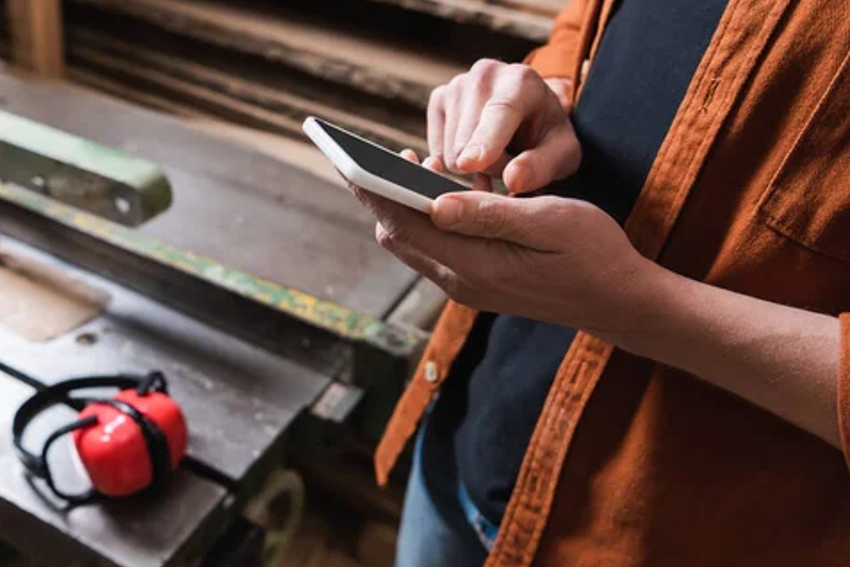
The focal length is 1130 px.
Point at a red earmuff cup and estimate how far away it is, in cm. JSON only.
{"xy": [129, 443], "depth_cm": 98.6}
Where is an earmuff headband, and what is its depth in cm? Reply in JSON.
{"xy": [88, 421], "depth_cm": 100.7}
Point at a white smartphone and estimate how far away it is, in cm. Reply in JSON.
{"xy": [378, 166], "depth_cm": 76.1}
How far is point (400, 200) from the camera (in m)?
0.745
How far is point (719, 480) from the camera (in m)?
0.811
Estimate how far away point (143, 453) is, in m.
0.995
